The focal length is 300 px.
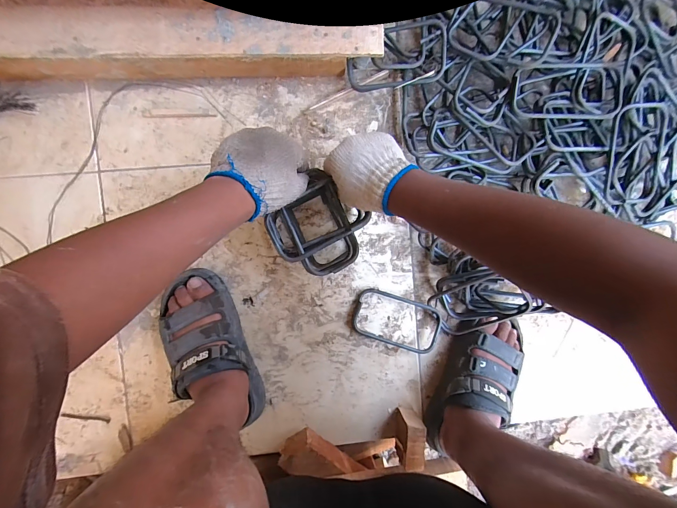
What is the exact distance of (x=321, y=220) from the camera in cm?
50.5

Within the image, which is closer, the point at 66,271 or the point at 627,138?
the point at 66,271

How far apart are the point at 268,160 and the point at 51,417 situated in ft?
0.85

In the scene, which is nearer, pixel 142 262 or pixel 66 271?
pixel 66 271

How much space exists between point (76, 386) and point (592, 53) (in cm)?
97.5

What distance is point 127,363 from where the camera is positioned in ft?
1.62

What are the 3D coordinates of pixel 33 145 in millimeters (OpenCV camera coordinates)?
(-477, -170, 464)

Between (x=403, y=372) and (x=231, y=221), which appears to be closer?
(x=231, y=221)

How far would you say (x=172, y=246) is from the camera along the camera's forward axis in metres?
0.24

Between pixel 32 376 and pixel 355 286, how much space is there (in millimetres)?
405

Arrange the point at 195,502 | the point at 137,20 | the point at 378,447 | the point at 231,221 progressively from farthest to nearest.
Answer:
1. the point at 378,447
2. the point at 137,20
3. the point at 231,221
4. the point at 195,502

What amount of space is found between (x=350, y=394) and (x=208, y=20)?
0.61 meters

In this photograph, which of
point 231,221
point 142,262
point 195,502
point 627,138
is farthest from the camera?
point 627,138

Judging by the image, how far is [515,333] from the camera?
0.50m

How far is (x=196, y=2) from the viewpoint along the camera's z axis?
1.291ft

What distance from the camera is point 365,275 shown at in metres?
0.51

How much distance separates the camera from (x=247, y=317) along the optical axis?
0.50 metres

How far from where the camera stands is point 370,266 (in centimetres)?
51.3

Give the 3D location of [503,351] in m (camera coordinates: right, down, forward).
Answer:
(0.265, 0.157, 0.478)

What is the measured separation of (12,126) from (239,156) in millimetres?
434

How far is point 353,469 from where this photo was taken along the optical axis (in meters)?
0.52

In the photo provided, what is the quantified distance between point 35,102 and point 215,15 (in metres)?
0.30

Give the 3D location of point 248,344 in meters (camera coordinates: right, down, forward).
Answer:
(-0.152, 0.153, 0.503)
